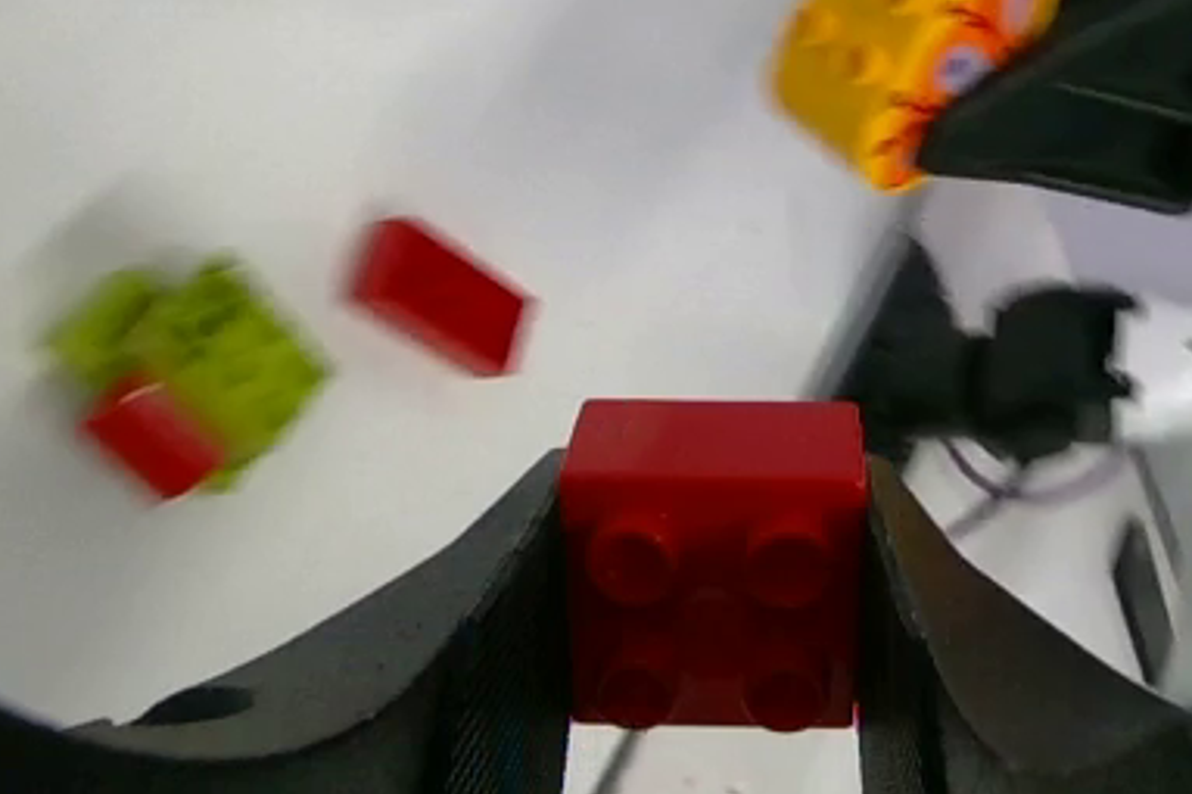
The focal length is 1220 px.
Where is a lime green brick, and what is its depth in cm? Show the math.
Pixel: (91, 337)
Endpoints: (65, 373), (157, 281)
Size in pixels = sqrt((157 - 65)^2 + (373 - 281)^2) = 130 px
Physical size: about 3.4 cm
Distance = focal length * physical size / size in pixels = 1220 * 3.4 / 130 = 31.9 cm
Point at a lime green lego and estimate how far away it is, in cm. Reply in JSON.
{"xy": [206, 337], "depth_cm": 30.9}
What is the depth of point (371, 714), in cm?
7.1
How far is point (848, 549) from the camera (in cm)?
12.4
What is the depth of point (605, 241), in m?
0.526
